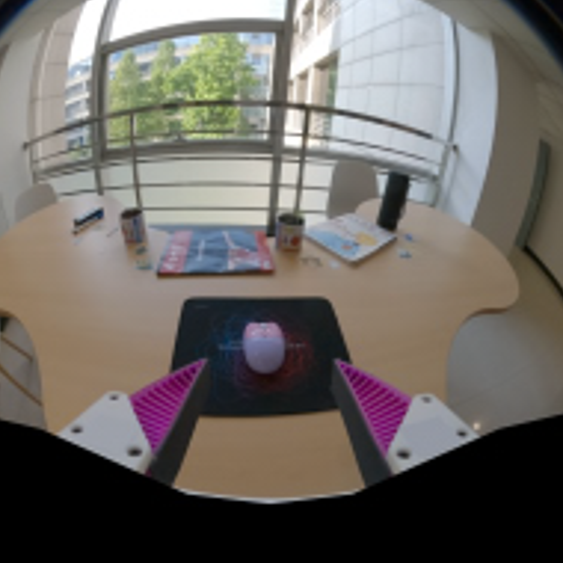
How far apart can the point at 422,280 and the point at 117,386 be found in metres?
0.74

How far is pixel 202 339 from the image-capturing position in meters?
0.43

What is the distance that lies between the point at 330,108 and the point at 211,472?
198.9cm

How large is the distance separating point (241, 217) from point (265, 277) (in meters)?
1.60

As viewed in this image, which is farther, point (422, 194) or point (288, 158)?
point (422, 194)

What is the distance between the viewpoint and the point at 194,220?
2.03 m

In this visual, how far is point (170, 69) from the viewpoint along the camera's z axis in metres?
1.28

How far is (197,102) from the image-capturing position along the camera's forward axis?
4.671 feet

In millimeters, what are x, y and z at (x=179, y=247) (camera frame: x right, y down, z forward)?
(-269, -89, 645)

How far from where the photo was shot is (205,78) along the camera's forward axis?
4.507ft

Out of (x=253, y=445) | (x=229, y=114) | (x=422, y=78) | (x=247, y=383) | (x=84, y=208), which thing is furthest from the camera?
(x=422, y=78)

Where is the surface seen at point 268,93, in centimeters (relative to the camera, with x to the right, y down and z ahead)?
(-8.1, -135.2, 150.8)

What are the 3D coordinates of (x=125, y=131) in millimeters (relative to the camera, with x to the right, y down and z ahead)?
(-1221, -1171, 1511)

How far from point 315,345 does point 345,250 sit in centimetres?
33.8

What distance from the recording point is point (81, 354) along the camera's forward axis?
351 millimetres

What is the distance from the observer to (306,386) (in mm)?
382

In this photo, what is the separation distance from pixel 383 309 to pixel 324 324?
0.15m

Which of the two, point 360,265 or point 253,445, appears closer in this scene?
point 253,445

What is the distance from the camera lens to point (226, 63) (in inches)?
52.05

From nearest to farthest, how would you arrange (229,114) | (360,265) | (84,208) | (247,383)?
(247,383)
(360,265)
(84,208)
(229,114)

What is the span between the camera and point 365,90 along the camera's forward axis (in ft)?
6.29

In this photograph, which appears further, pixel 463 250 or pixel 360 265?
pixel 463 250

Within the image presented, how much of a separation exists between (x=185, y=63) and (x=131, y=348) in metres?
1.96
